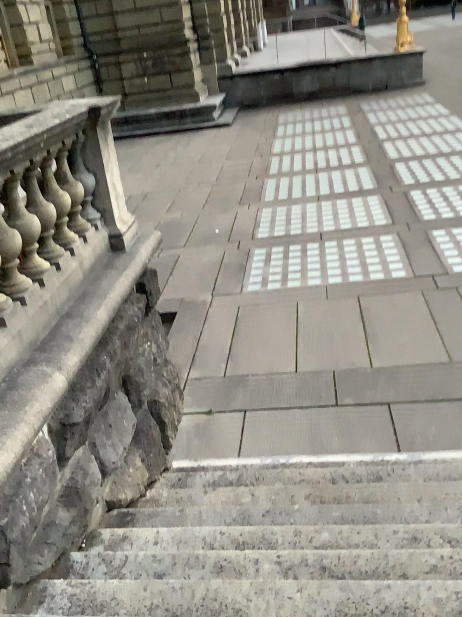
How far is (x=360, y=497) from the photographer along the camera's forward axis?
3.83 m

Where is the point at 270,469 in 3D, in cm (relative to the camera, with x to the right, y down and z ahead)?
(29, 121, 467)

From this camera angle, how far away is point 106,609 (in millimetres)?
2604

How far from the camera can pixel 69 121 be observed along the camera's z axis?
3887 millimetres

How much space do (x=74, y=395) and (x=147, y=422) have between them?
130 cm

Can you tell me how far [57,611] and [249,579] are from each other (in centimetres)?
84

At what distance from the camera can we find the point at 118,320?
411 centimetres

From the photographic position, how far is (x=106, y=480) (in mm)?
3967

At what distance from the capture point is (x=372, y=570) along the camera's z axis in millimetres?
2778

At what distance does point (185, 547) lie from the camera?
324 cm

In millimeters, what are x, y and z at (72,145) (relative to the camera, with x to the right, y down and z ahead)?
(-1125, -1154, 4357)

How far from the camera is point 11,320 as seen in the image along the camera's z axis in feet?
10.6

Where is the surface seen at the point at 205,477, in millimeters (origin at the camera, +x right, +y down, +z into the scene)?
(-183, 1234, 4512)

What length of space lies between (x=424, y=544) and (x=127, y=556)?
149 centimetres

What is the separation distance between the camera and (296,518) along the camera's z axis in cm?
355

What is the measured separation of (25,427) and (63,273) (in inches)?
54.2
